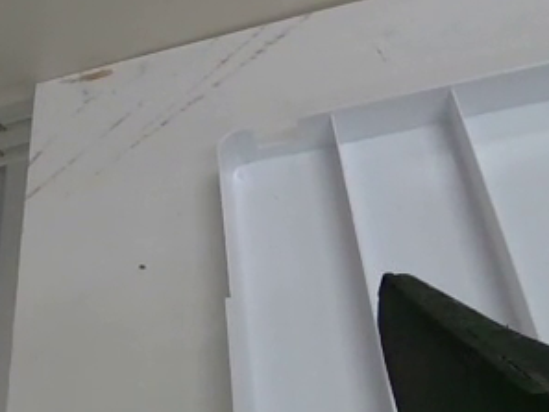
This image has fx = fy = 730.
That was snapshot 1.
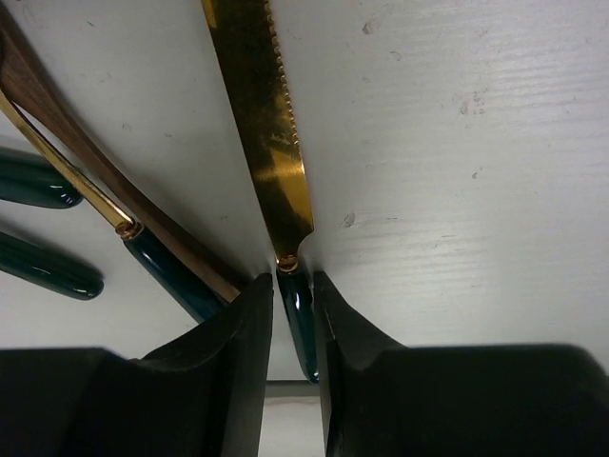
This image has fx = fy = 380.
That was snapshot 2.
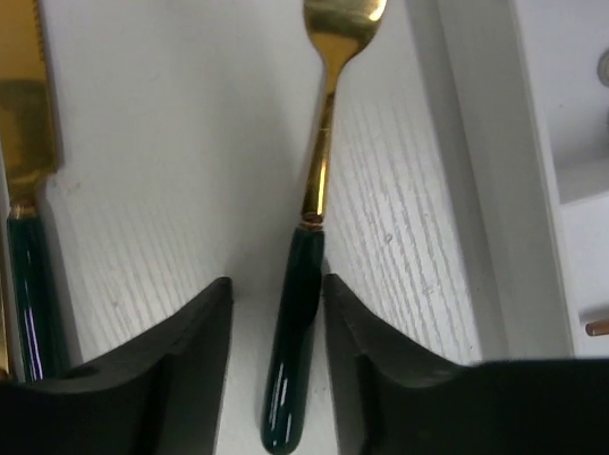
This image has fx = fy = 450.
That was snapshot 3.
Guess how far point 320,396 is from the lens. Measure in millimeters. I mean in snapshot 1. 421 mm
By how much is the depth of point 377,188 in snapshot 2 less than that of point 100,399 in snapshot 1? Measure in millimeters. 327 mm
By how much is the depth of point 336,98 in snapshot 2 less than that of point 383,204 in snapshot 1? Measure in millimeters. 388 mm
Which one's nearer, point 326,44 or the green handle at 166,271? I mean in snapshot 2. Point 326,44
